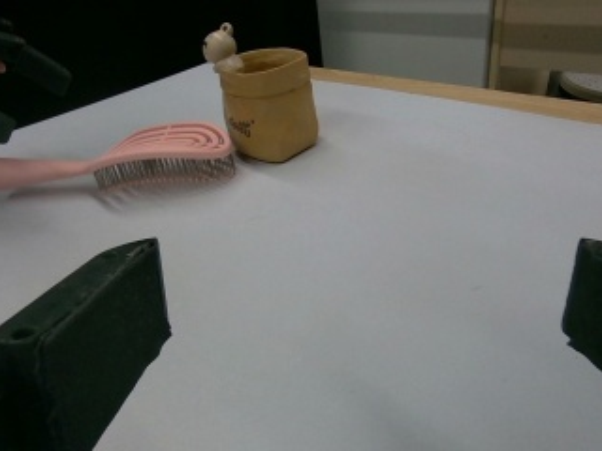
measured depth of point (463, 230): 238 mm
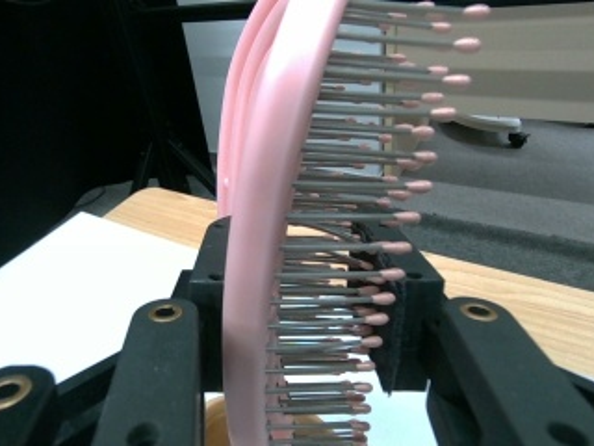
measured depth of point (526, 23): 1060 mm
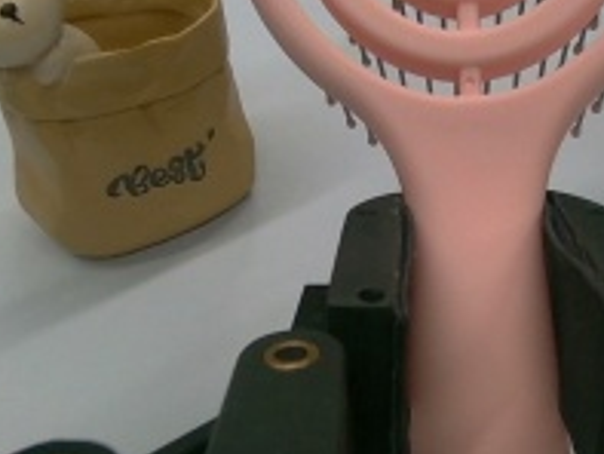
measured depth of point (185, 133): 227 mm
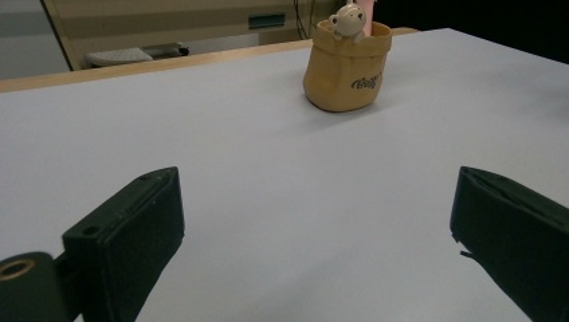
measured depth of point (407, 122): 303 mm
